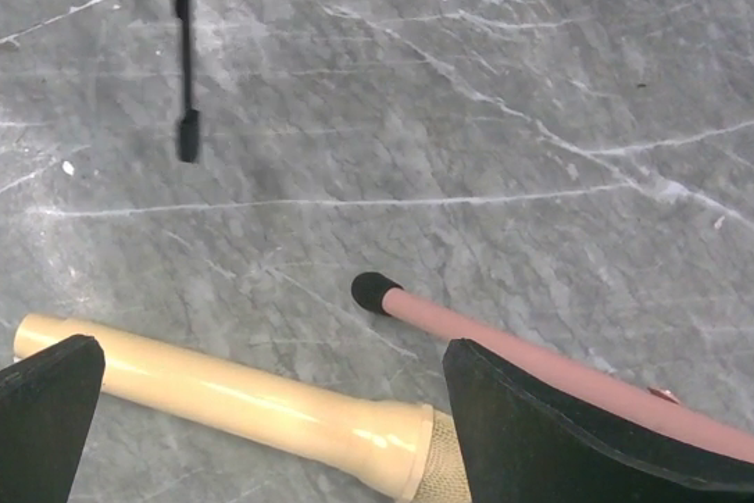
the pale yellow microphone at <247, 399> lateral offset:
15 mm to the left.
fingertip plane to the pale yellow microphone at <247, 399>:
59 mm.
